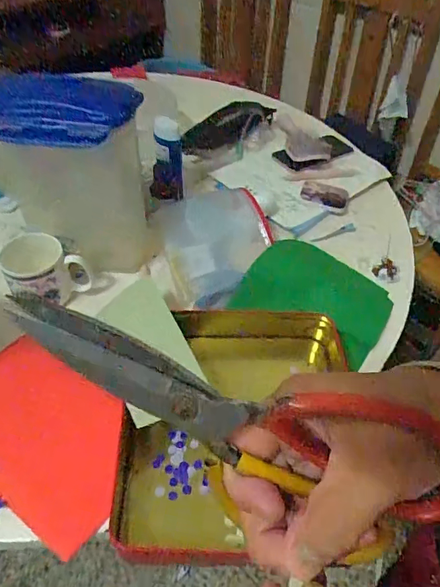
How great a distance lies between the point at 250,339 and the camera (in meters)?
0.589

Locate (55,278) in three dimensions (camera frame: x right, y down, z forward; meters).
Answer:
(-0.213, -0.019, 0.587)

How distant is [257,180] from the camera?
2.661 ft

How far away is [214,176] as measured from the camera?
2.741ft

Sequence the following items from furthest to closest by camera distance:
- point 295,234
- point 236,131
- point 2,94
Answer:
point 236,131
point 295,234
point 2,94

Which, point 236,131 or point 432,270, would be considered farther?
point 432,270

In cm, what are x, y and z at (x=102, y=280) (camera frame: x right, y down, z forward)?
(-16.9, -1.9, 65.4)

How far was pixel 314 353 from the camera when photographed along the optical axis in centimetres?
59.8

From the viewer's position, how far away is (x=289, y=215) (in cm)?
76.1

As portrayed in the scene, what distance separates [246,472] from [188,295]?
1.418 feet

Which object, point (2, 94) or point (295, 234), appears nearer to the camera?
point (2, 94)

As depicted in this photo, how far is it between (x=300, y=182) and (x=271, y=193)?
0.064 metres

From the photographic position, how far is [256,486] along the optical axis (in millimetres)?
205

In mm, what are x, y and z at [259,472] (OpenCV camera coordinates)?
(18, 83, 210)

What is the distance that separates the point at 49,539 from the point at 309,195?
2.049 feet

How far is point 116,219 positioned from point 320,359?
0.376 meters

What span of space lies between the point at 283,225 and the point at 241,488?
1.917 feet

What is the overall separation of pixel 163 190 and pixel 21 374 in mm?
352

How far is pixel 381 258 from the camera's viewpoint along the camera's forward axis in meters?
0.695

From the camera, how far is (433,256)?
1139 millimetres

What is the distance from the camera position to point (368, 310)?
658 millimetres

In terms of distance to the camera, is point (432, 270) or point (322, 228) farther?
point (432, 270)

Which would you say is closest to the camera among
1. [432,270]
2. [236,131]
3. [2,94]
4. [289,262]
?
[2,94]
